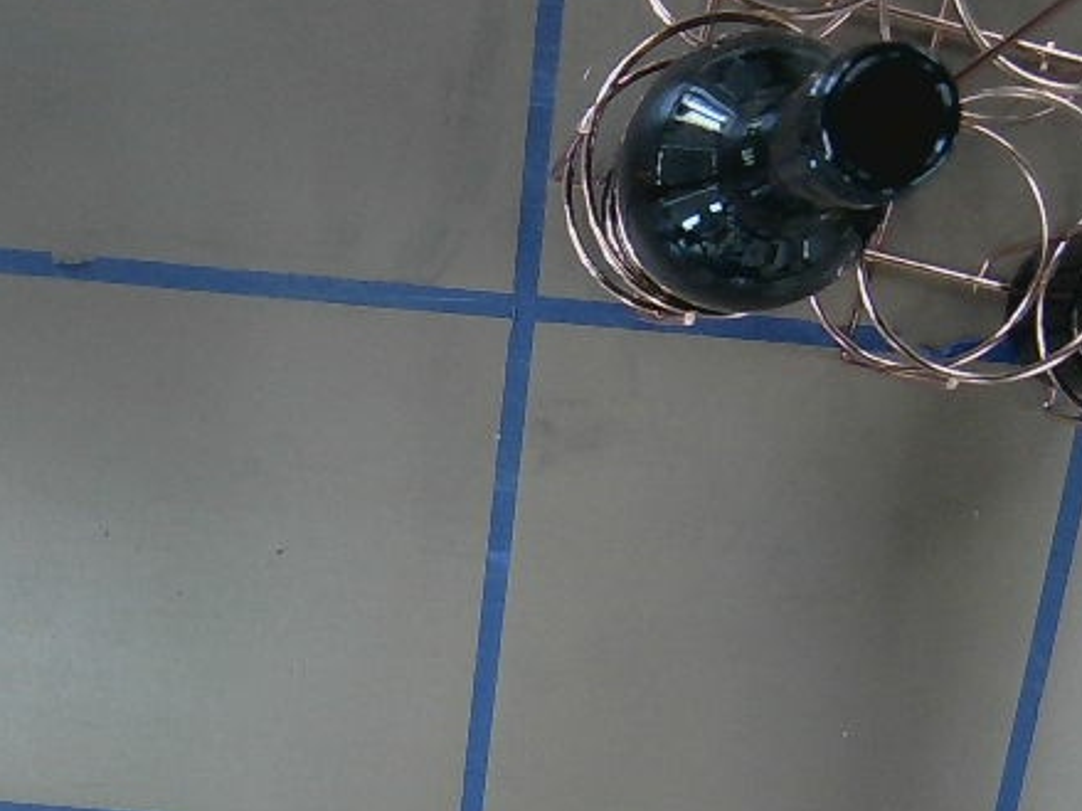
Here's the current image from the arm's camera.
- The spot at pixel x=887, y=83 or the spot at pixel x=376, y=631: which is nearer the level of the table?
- the spot at pixel x=376, y=631
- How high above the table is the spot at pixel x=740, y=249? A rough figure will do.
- 17 centimetres
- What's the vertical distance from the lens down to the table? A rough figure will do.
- 47 centimetres
